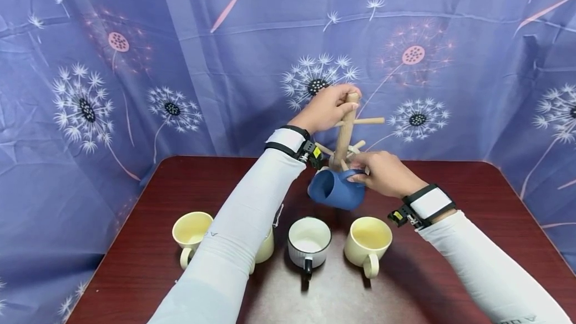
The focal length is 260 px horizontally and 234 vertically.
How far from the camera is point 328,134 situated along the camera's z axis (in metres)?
0.72

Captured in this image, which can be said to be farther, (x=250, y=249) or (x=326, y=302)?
(x=326, y=302)

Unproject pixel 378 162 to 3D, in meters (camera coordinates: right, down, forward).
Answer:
(0.155, 0.001, 0.451)

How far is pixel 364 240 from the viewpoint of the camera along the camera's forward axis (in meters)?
0.51

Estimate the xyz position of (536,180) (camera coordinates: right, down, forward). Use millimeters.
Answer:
(600, 51, 622)

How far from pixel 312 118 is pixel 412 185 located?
7.95 inches

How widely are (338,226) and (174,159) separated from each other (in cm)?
53.2

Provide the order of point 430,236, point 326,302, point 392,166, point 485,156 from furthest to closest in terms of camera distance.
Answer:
point 485,156 > point 326,302 > point 392,166 > point 430,236

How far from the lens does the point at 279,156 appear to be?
40.4cm

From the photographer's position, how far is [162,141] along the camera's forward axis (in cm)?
76.9

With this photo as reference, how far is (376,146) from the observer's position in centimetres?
74.5

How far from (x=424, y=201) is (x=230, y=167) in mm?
572

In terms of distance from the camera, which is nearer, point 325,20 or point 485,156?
point 325,20

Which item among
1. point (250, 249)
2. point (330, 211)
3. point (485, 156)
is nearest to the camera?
point (250, 249)

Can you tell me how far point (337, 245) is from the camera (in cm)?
58.2

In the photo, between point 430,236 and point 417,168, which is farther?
point 417,168

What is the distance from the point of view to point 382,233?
0.52 m

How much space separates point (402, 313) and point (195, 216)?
44.5cm

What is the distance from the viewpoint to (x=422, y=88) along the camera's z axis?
59.2 cm

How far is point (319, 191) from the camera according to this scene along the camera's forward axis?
574mm

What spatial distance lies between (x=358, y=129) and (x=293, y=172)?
1.202 feet

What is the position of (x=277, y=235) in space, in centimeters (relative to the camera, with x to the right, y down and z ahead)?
(-2.4, 19.0, 61.4)

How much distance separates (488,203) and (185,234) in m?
0.71
